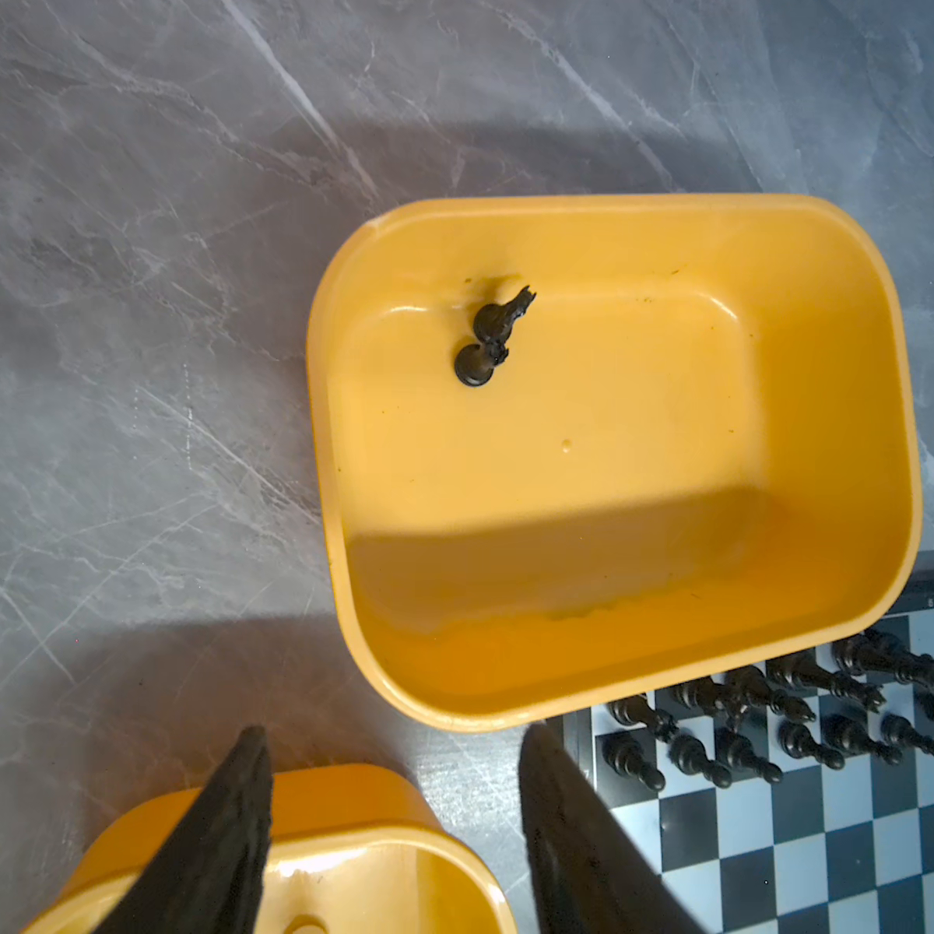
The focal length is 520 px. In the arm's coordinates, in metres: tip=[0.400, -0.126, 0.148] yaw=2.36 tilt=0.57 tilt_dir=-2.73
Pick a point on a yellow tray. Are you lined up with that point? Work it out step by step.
Yellow tray: at (626, 520)
Going straight down, the gripper lands at: (343, 649)
Offset right in the picture: about 0.146 m
Offset up in the picture: about 0.033 m
Picture right, in the arm's axes = (cos(yaw), sin(yaw)) = (cos(2.36), sin(2.36)) = (-0.710, 0.704)
Picture up, in the arm's axes = (-sin(yaw), cos(yaw)) = (-0.704, -0.710)
Move = offset right * picture right + offset up * picture up = 0.146 * (-0.710, 0.704) + 0.033 * (-0.704, -0.710) = (-0.127, 0.079) m
New position = tip + move = (0.400, -0.126) + (-0.127, 0.079) = (0.273, -0.047) m
Distance to move = sqrt((-0.127)^2 + 0.079^2) = 0.150 m
Lined up (within 0.02 m)? 0.150 >= 0.02, so no
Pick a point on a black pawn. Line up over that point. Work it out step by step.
Black pawn: at (689, 753)
Going straight down, the gripper lands at: (343, 649)
Offset right in the picture: about 0.165 m
Offset up in the picture: about -0.066 m
Picture right, in the arm's axes = (cos(yaw), sin(yaw)) = (cos(2.36), sin(2.36)) = (-0.710, 0.704)
Picture up, in the arm's axes = (-sin(yaw), cos(yaw)) = (-0.704, -0.710)
Move = offset right * picture right + offset up * picture up = 0.165 * (-0.710, 0.704) + (-0.066) * (-0.704, -0.710) = (-0.071, 0.163) m
New position = tip + move = (0.400, -0.126) + (-0.071, 0.163) = (0.329, 0.037) m
Distance to move = sqrt((-0.071)^2 + 0.163^2) = 0.178 m
Lined up to begin with (within 0.02 m)? 0.178 >= 0.02, so no
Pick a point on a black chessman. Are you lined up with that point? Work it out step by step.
Black chessman: at (896, 728)
Going straight down, the gripper lands at: (343, 649)
Offset right in the picture: about 0.291 m
Offset up in the picture: about -0.068 m
Picture right, in the arm's axes = (cos(yaw), sin(yaw)) = (cos(2.36), sin(2.36)) = (-0.710, 0.704)
Picture up, in the arm's axes = (-sin(yaw), cos(yaw)) = (-0.704, -0.710)
Move = offset right * picture right + offset up * picture up = 0.291 * (-0.710, 0.704) + (-0.068) * (-0.704, -0.710) = (-0.159, 0.253) m
New position = tip + move = (0.400, -0.126) + (-0.159, 0.253) = (0.241, 0.127) m
Distance to move = sqrt((-0.159)^2 + 0.253^2) = 0.299 m
Lined up (within 0.02 m)? 0.299 >= 0.02, so no
